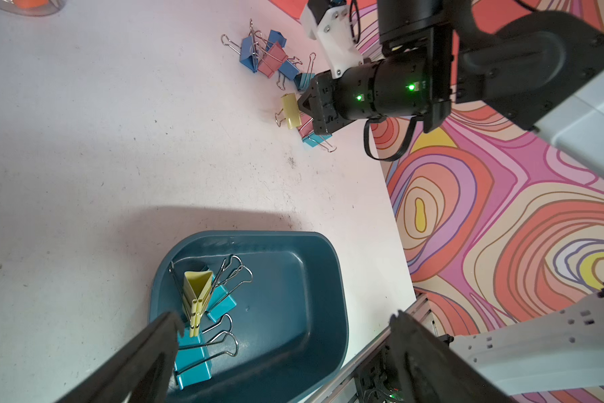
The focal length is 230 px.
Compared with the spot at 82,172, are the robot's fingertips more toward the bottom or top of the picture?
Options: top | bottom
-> bottom
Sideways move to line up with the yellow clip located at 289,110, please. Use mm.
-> Right: 12mm.
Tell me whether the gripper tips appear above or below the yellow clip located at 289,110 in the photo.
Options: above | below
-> below
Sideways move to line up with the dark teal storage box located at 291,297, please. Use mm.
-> Right: 13mm.
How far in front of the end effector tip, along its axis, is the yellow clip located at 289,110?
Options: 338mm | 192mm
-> 338mm
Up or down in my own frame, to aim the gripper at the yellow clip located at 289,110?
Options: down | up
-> up
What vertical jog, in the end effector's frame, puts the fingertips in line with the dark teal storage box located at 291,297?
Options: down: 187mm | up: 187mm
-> down: 187mm
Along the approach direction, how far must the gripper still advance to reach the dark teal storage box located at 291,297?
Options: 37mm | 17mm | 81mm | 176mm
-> 176mm
